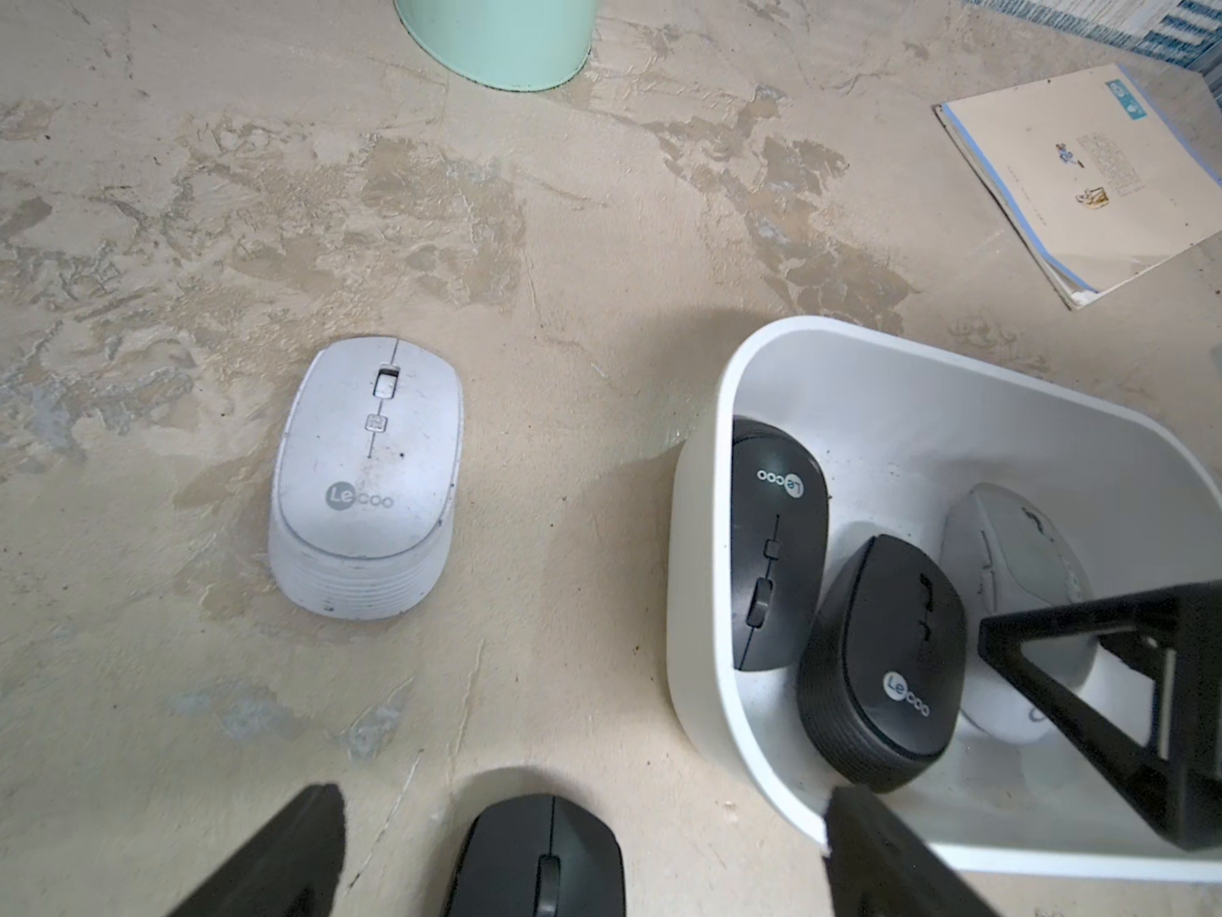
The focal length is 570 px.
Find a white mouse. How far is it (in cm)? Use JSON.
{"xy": [370, 475], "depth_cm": 18.0}
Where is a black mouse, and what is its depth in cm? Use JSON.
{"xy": [535, 906], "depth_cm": 16.3}
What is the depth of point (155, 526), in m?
0.186
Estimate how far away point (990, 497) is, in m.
0.260
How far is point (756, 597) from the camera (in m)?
0.207
